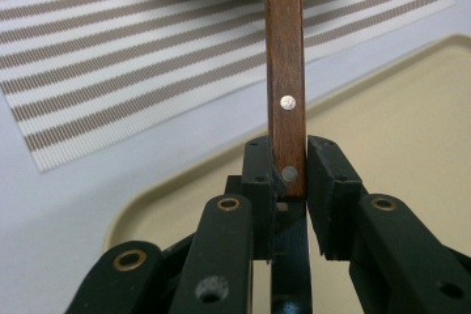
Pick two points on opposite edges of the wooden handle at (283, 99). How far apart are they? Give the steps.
Actual size ≈ 1.3 cm
Edge pixels: (269, 100), (304, 99)
Size in pixels = sqrt((304 - 269)^2 + (100 - 99)^2) = 35 px
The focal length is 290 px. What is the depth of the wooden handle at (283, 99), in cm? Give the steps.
Depth = focal length * actual size / size in pixels = 290 * 1.3 / 35 = 10.8 cm
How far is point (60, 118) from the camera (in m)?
0.17
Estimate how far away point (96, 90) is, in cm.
18.7
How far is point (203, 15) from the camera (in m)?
0.24
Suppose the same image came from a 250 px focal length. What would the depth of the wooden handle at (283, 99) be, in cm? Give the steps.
Depth = focal length * actual size / size in pixels = 250 * 1.3 / 35 = 9.3 cm
